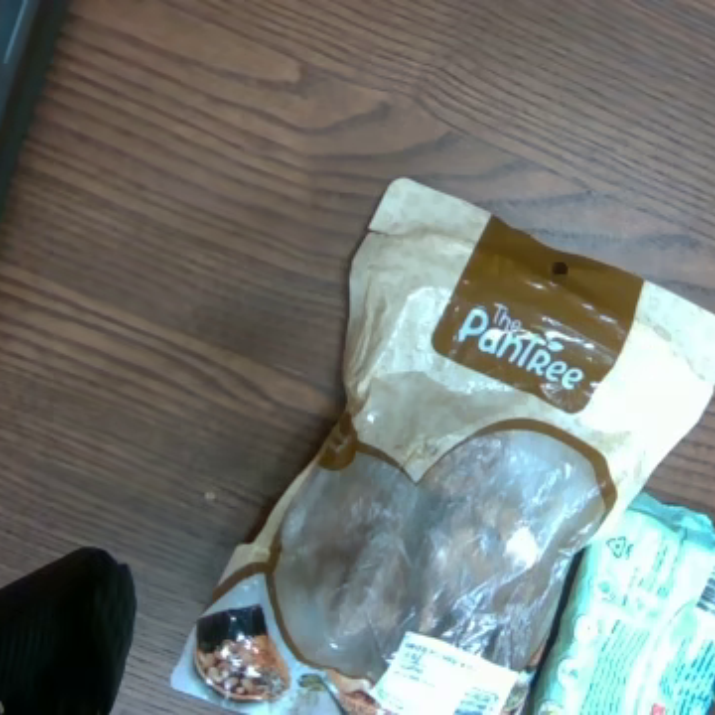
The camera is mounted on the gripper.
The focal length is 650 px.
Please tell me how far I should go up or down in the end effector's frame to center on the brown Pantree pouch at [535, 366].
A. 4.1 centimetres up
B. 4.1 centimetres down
B.
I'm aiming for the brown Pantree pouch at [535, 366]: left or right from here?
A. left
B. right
B.
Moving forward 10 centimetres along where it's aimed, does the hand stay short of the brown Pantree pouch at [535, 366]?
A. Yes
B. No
A.
